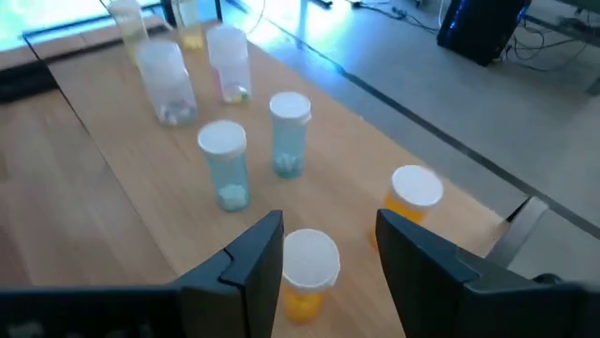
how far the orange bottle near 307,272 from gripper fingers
about 2.8 cm

